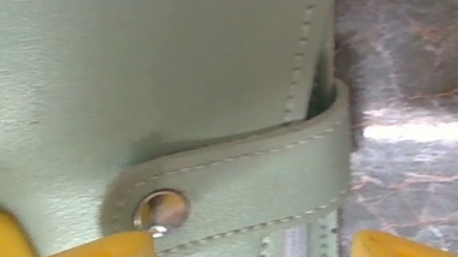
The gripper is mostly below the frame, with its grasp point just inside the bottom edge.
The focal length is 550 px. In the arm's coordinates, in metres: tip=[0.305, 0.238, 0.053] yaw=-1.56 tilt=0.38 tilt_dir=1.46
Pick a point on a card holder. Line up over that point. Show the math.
Card holder: pixel (113, 62)
Spot straight below the gripper: (268, 225)
Gap right in the image ~ -0.025 m
Gap up in the image ~ 0.031 m
Image right, in the arm's axes = (cos(yaw), sin(yaw)) = (cos(-1.56), sin(-1.56)) = (0.011, -1.000)
Image up, in the arm's axes = (-sin(yaw), cos(yaw)) = (1.000, 0.011)
Move = gap right * image right + gap up * image up = -0.025 * (0.011, -1.000) + 0.031 * (1.000, 0.011) = (0.031, 0.025) m
Goal = tip + move = (0.305, 0.238) + (0.031, 0.025) = (0.336, 0.263) m
Distance to move = sqrt(0.031**2 + 0.025**2) = 0.040 m
Lined up before moving (within 0.02 m)? 0.040 >= 0.02, so no
